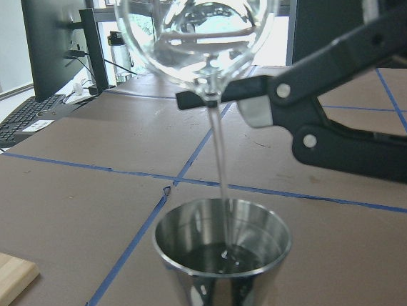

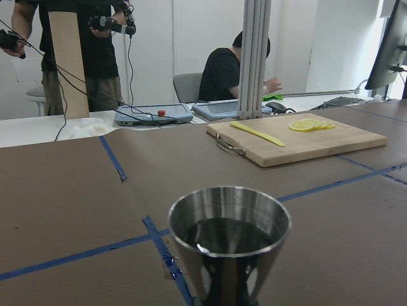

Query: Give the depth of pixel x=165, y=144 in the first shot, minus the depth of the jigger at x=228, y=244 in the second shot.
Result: 48.5 centimetres
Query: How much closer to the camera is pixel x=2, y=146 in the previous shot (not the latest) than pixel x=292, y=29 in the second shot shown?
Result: 168.6 centimetres
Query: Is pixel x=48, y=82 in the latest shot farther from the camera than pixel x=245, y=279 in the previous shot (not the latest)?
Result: yes
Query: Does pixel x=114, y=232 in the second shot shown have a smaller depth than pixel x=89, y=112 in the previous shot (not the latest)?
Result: yes
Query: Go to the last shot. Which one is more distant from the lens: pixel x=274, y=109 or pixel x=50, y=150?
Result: pixel x=274, y=109
